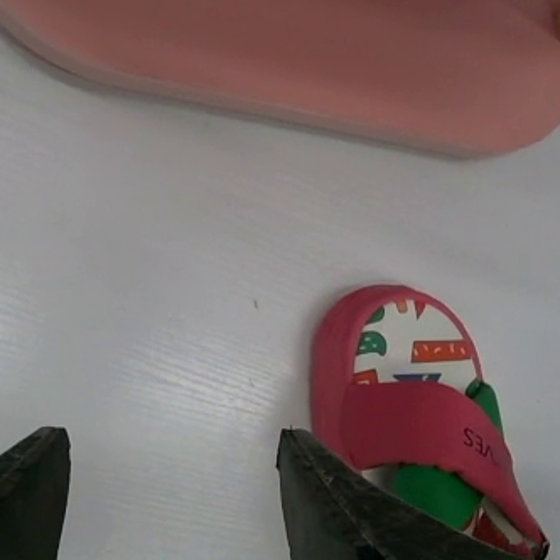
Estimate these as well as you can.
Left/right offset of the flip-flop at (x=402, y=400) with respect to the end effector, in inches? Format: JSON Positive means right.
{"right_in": 4.2}
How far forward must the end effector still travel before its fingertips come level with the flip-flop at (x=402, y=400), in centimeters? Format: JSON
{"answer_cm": 10.9}
